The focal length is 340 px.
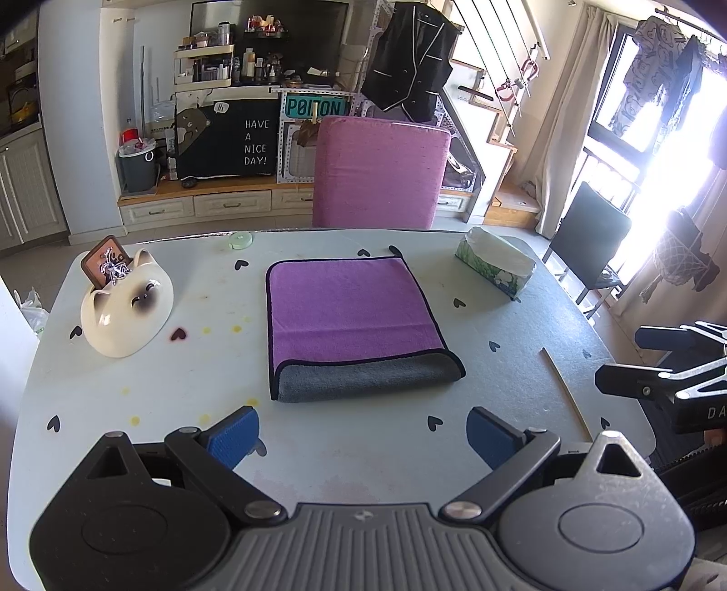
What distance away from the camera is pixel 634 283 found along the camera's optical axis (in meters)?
1.871

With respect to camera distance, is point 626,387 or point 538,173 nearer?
point 626,387

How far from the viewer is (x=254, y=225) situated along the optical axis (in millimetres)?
1915

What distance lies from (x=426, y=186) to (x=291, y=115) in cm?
88.4

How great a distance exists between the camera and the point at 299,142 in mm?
1643

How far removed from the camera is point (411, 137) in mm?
1609

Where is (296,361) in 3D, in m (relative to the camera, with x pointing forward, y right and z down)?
(0.480, -0.095, 0.044)

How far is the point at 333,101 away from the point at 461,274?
4.703 feet

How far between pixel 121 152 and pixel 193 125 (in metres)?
0.481

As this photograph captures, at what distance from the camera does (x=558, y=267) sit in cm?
213.1

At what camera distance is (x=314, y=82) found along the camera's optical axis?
1.605 metres

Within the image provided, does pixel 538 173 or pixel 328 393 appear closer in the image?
pixel 328 393

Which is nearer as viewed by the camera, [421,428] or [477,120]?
[421,428]

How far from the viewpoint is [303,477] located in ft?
1.295

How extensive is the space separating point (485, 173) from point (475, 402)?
7.019ft

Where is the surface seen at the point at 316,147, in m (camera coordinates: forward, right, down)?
(1.583, -0.239, -0.965)

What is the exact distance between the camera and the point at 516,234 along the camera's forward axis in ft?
8.213
